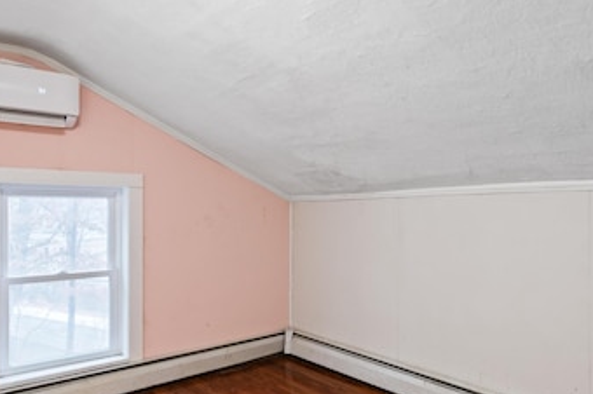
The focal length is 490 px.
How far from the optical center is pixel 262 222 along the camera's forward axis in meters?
3.81

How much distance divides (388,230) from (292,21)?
1660mm

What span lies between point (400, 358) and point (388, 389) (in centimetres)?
21

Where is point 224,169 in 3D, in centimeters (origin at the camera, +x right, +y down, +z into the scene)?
(-49, -19, 361)

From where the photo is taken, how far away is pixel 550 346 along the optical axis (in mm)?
2191

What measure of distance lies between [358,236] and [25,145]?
2011 mm

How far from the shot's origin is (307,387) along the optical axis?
314cm

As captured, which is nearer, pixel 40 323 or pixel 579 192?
pixel 579 192

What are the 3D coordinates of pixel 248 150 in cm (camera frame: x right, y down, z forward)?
(-29, -29, 324)

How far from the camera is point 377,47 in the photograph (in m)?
1.79

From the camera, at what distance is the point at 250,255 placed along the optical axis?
3744 millimetres

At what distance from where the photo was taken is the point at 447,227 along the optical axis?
2725 mm

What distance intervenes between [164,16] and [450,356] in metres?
2.23

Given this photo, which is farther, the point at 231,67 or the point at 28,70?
the point at 28,70

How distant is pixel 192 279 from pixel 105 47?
1.58 m

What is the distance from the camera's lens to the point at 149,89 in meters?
2.90

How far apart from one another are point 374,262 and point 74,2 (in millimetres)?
2146

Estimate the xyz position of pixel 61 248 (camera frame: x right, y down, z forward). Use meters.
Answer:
(-1.37, 0.31, 3.14)

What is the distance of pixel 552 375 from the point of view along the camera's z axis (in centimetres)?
218

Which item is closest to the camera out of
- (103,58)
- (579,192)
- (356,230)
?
(579,192)

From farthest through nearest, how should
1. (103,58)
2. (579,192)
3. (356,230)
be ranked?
1. (356,230)
2. (103,58)
3. (579,192)

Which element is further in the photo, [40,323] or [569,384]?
[40,323]

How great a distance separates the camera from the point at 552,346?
2184 mm
